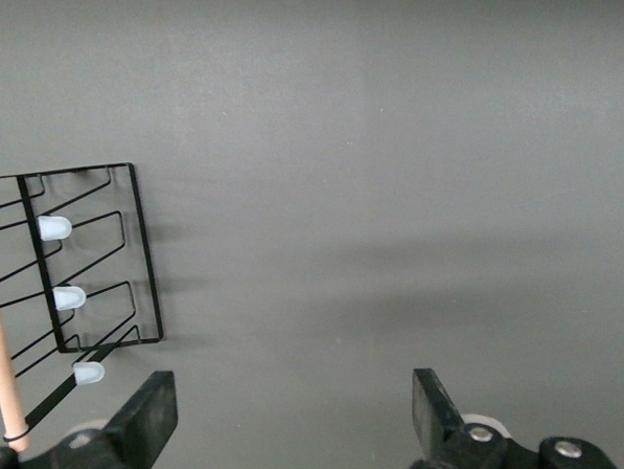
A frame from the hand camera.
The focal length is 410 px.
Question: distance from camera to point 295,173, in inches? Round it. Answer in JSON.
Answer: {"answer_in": 19}

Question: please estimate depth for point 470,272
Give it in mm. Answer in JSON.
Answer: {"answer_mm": 508}

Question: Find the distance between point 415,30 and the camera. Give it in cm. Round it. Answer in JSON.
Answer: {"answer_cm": 46}

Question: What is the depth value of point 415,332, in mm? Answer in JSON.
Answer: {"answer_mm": 522}

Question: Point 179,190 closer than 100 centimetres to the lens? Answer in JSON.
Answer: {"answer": true}

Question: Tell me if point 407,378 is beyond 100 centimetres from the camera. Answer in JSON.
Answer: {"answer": false}

